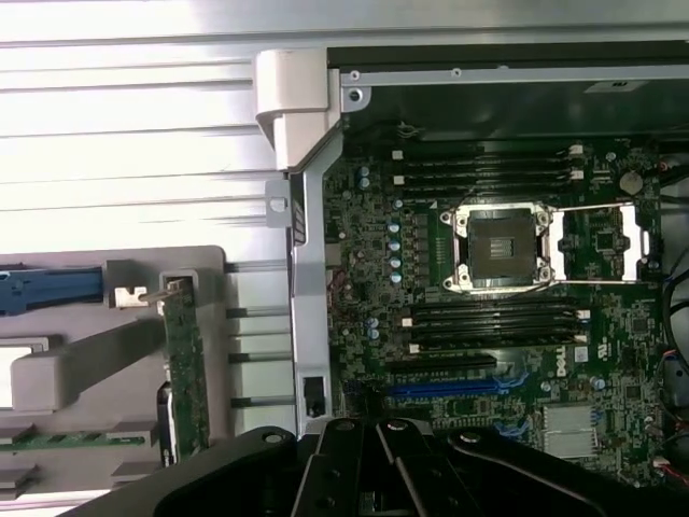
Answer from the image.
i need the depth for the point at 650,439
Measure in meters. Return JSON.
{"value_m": 0.367}
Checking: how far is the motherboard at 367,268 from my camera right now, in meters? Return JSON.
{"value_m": 0.355}
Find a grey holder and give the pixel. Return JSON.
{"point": [65, 378]}
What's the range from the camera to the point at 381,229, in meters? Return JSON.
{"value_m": 0.353}
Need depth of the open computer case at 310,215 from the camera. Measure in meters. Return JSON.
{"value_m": 0.218}
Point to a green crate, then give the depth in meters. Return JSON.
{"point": null, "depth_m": null}
